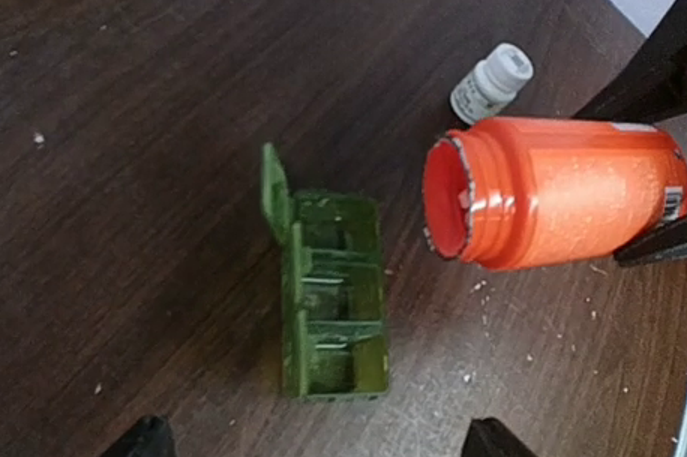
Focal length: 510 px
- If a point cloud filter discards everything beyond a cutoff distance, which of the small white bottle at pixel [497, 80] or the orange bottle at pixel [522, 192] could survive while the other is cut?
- The orange bottle
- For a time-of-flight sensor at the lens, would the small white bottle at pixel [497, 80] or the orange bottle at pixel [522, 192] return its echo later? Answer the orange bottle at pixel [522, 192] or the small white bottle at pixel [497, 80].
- The small white bottle
